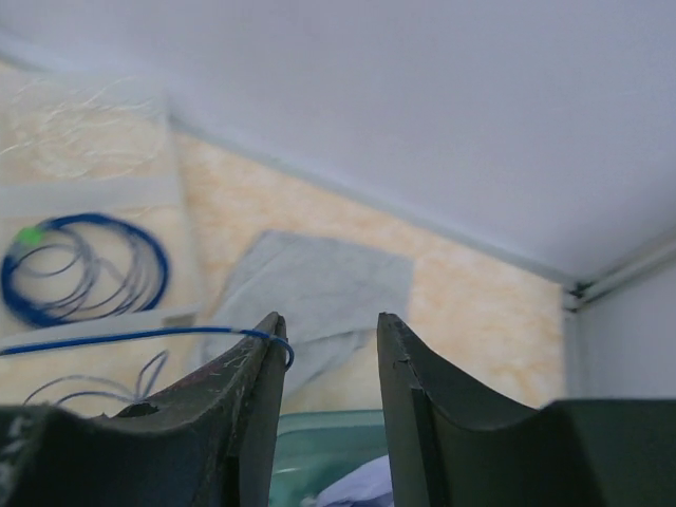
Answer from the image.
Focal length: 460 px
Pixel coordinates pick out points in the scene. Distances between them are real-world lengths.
From point (62, 45) to point (659, 154) it is 68.9 cm.
Point (25, 43) appears at a camera distance of 55.2 cm.
The distance of point (296, 399) from point (25, 43) is about 53.0 cm.
Between point (62, 45) and point (296, 399), the one that lies farther from the camera is point (62, 45).
Relative to the camera, point (208, 57) sits at a depth of 51.1 cm.
The depth of point (96, 66) is 55.8 cm.
